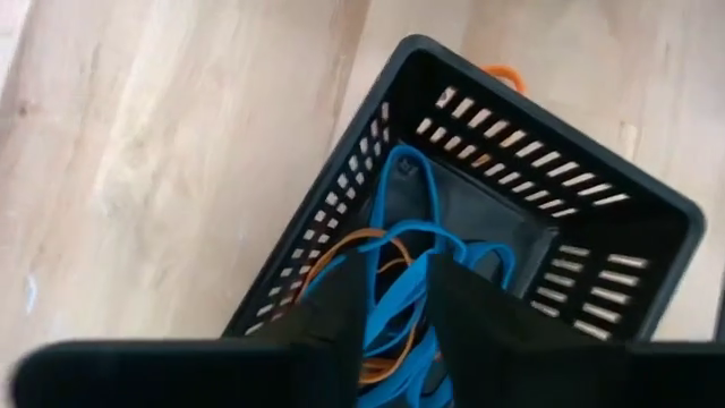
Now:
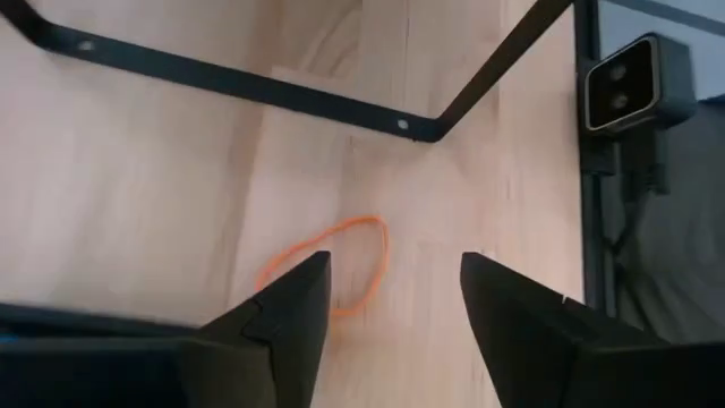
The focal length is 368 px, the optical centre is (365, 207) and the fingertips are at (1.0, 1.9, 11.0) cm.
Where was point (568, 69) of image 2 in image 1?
out of view
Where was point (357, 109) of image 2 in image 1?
out of view
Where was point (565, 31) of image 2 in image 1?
out of view
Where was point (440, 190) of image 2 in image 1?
[582, 48]
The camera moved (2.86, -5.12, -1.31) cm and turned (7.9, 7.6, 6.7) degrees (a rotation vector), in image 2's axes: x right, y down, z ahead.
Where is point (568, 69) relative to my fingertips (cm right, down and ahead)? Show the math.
In image 1: out of view, so can't triangulate
Depth ≈ 24.0 cm
Right of the camera ≈ 13.4 cm
Down from the camera ≈ -9.1 cm
Offset = (right, down, depth) - fingertips = (13.4, -9.1, 24.0) - (1.0, 1.9, 11.0) = (12.4, -11.0, 13.0) cm
Would closing now pinch that exact spot? no
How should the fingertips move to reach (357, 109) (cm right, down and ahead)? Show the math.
In image 1: out of view, so can't triangulate
Depth ≈ 20.7 cm
Right of the camera = (x - centre x) * depth / focal length = (357 - 365) * 20.7 / 368 = -0.5 cm
Down from the camera = (y - centre y) * depth / focal length = (109 - 207) * 20.7 / 368 = -5.5 cm
Offset = (right, down, depth) - fingertips = (-0.5, -5.5, 20.7) - (1.0, 1.9, 11.0) = (-1.5, -7.4, 9.7) cm
Would closing now pinch that exact spot? no
